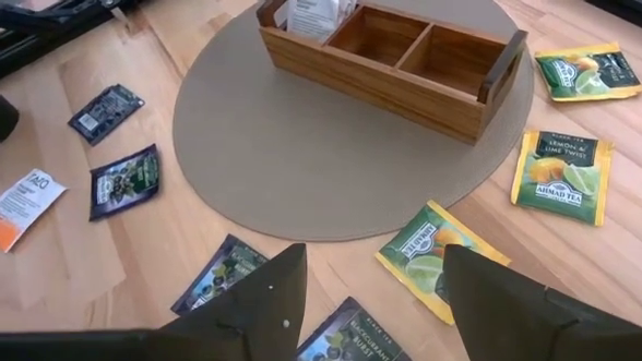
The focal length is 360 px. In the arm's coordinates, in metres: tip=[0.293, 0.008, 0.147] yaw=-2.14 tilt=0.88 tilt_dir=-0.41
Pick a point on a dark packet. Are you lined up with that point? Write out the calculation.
Dark packet: pixel (127, 179)
Where the gripper would land, going straight down: (407, 334)
Error right in the image: about -0.269 m
Error up in the image: about 0.155 m
Image right, in the arm's axes = (cos(yaw), sin(yaw)) = (cos(-2.14), sin(-2.14)) = (-0.539, -0.842)
Image up, in the arm's axes = (-sin(yaw), cos(yaw)) = (0.842, -0.539)
Move = error right * image right + error up * image up = -0.269 * (-0.539, -0.842) + 0.155 * (0.842, -0.539) = (0.276, 0.143) m
Goal = tip + move = (0.293, 0.008) + (0.276, 0.143) = (0.569, 0.151) m
Distance to move = sqrt(0.276^2 + 0.143^2) = 0.311 m
Lined up (within 0.02 m)? 0.311 >= 0.02, so no
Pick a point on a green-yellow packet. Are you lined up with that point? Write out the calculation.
Green-yellow packet: pixel (411, 255)
Where the gripper would land, going straight down: (407, 334)
Error right in the image: about 0.008 m
Error up in the image: about 0.056 m
Image right, in the arm's axes = (cos(yaw), sin(yaw)) = (cos(-2.14), sin(-2.14)) = (-0.539, -0.842)
Image up, in the arm's axes = (-sin(yaw), cos(yaw)) = (0.842, -0.539)
Move = error right * image right + error up * image up = 0.008 * (-0.539, -0.842) + 0.056 * (0.842, -0.539) = (0.043, -0.037) m
Goal = tip + move = (0.293, 0.008) + (0.043, -0.037) = (0.336, -0.029) m
Distance to move = sqrt(0.043^2 + (-0.037)^2) = 0.057 m
Lined up (within 0.02 m)? 0.057 >= 0.02, so no
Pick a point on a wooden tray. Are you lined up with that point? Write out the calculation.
Wooden tray: pixel (416, 64)
Where the gripper would land, going straight down: (407, 334)
Error right in the image: about 0.030 m
Error up in the image: about 0.230 m
Image right, in the arm's axes = (cos(yaw), sin(yaw)) = (cos(-2.14), sin(-2.14)) = (-0.539, -0.842)
Image up, in the arm's axes = (-sin(yaw), cos(yaw)) = (0.842, -0.539)
Move = error right * image right + error up * image up = 0.030 * (-0.539, -0.842) + 0.230 * (0.842, -0.539) = (0.177, -0.149) m
Goal = tip + move = (0.293, 0.008) + (0.177, -0.149) = (0.470, -0.141) m
Distance to move = sqrt(0.177^2 + (-0.149)^2) = 0.231 m
Lined up (within 0.02 m)? 0.231 >= 0.02, so no
